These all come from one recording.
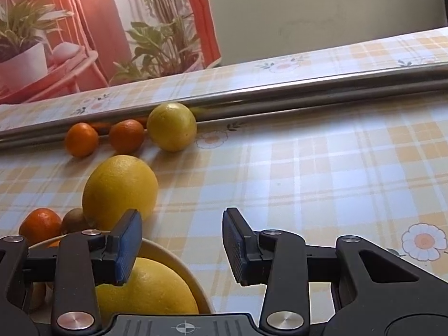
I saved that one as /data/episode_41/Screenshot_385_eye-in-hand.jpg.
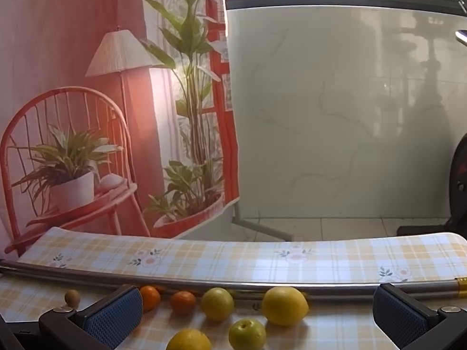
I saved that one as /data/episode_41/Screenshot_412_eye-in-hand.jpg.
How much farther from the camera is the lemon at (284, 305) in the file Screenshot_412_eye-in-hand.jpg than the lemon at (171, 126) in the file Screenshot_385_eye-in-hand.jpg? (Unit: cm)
12.8 cm
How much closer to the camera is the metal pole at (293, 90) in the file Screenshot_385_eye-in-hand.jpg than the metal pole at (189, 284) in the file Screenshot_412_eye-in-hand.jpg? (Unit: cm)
19.7 cm
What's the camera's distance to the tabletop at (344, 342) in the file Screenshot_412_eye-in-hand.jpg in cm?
43.4 cm
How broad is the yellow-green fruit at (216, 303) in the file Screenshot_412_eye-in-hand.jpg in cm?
4.8 cm
